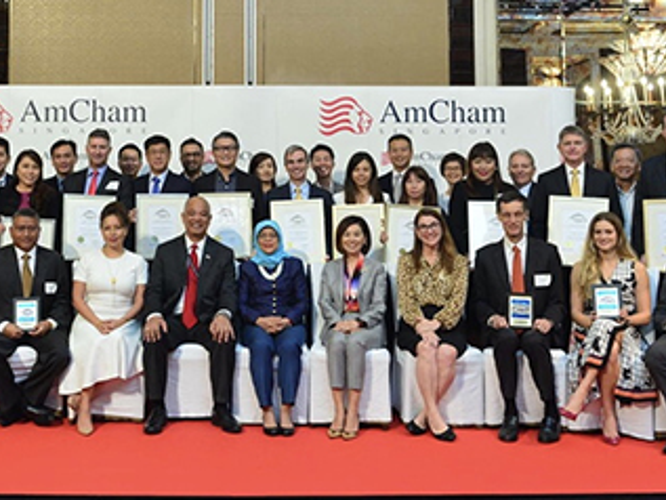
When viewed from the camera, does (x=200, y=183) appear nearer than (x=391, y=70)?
Yes

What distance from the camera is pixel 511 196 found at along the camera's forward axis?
15.6 ft

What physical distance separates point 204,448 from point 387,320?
1575mm

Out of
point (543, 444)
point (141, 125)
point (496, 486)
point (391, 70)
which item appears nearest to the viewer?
point (496, 486)

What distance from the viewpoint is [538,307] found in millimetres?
4739

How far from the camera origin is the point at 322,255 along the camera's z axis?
17.8ft

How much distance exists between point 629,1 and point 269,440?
625 cm

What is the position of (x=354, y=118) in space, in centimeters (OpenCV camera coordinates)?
(18, -118, 702)

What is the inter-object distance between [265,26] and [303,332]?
4.28 metres

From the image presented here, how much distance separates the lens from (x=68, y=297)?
480 cm

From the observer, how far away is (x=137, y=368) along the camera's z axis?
459cm

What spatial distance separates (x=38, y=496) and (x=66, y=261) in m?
2.09

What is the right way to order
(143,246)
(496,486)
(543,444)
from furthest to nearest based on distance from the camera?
(143,246), (543,444), (496,486)

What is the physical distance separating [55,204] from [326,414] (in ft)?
8.20

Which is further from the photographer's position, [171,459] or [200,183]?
[200,183]

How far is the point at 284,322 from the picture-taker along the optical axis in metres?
4.62

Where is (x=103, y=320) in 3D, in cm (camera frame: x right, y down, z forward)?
(-141, 43, 467)

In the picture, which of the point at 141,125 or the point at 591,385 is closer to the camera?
the point at 591,385

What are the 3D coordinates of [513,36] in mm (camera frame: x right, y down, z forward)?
(1807, -2156, 8099)

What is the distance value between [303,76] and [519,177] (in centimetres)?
303

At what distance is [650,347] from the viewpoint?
4405 mm

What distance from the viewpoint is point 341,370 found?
14.5 ft

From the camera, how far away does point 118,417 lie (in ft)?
15.0
